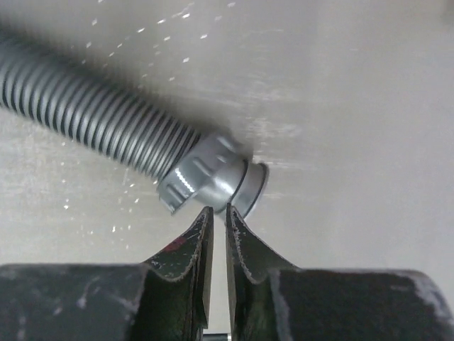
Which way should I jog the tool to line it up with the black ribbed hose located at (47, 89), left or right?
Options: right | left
left
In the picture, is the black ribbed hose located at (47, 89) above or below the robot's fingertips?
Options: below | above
above
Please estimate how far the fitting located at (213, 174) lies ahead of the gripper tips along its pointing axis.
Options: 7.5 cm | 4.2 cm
4.2 cm
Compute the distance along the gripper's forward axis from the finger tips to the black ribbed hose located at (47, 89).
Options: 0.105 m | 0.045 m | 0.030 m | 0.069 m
0.069 m
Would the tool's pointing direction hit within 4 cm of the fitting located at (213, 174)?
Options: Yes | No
Yes
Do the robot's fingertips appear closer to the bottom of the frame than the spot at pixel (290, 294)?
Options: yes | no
no
